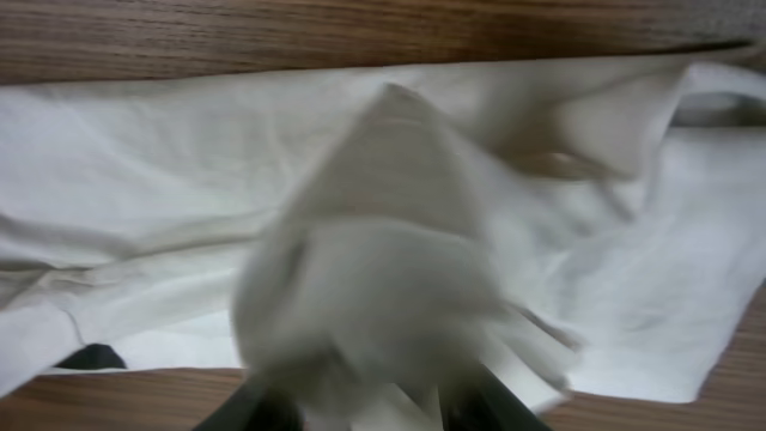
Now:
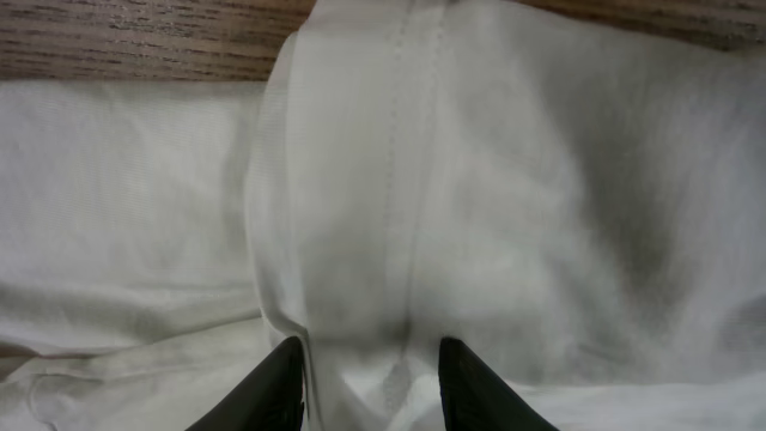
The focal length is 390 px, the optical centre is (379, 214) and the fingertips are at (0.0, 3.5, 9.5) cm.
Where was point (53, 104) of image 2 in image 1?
[21, 105]
